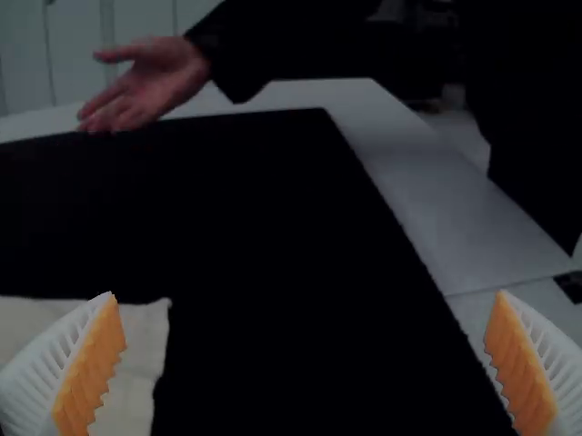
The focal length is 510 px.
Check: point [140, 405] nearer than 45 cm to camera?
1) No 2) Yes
2
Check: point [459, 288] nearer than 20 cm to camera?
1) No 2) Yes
1
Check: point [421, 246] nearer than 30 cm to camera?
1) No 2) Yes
1
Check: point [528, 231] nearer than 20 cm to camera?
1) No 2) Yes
1
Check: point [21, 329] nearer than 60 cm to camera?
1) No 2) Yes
2
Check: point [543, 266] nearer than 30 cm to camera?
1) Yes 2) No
2
